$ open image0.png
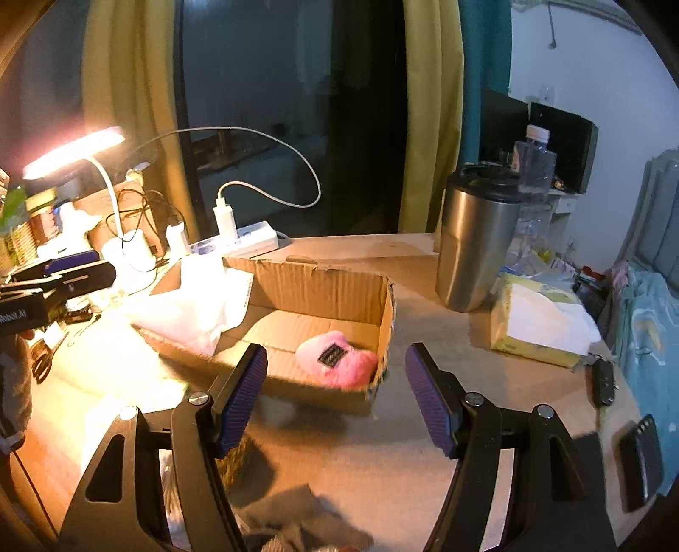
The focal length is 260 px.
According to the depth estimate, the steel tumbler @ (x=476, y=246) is 242 mm from the camera.
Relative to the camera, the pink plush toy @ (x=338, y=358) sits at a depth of 216 mm.
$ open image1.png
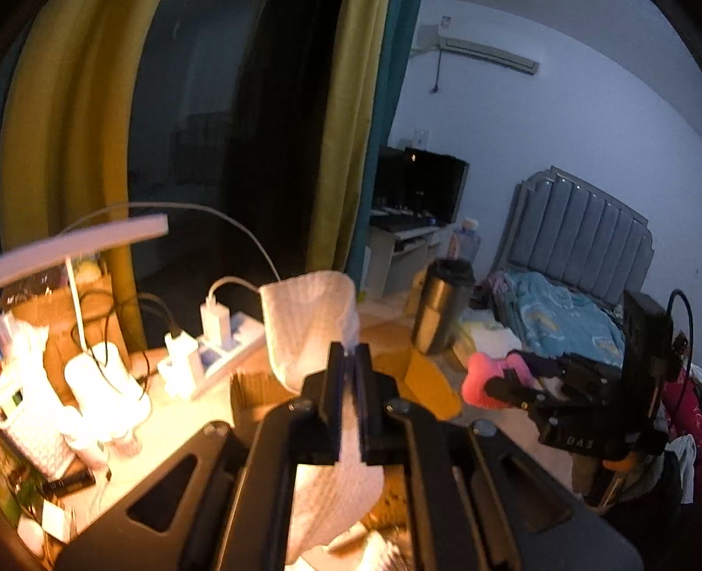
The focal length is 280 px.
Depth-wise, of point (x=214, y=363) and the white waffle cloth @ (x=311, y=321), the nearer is the white waffle cloth @ (x=311, y=321).
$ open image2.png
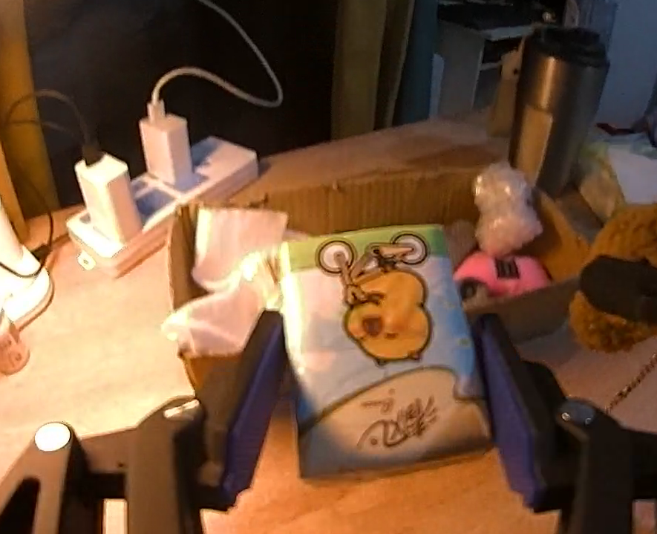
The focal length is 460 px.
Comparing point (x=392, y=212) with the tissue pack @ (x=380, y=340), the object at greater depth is point (x=392, y=212).
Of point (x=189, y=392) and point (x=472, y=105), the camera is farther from point (x=472, y=105).
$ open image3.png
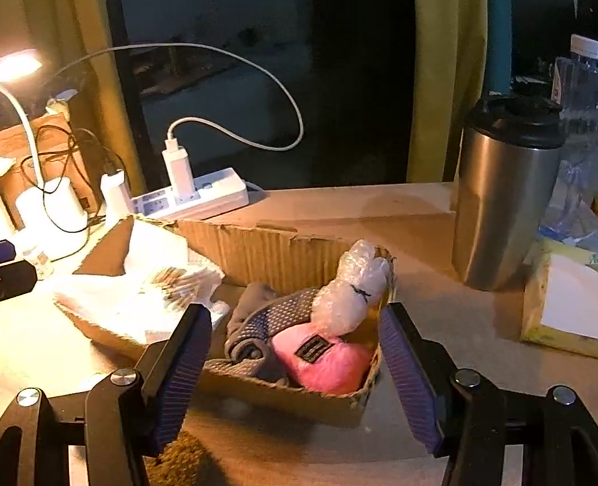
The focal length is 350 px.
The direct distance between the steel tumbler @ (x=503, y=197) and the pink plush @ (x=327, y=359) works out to 177 mm.
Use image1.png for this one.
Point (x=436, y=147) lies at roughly 1808 mm from the camera.
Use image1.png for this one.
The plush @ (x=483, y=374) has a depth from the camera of 201 mm.
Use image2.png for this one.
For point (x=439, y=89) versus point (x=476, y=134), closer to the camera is point (x=476, y=134).
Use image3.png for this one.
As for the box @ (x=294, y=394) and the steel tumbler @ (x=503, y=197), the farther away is the steel tumbler.
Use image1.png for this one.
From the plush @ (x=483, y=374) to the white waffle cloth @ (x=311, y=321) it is 165 mm.
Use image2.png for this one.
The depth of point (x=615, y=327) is 137 mm.
